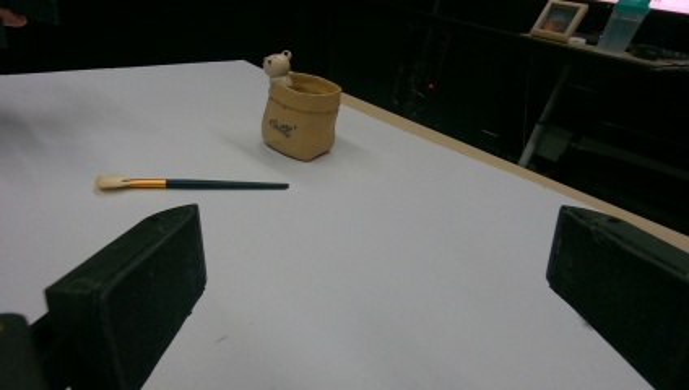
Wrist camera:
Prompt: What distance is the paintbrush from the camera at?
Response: 29.9 centimetres

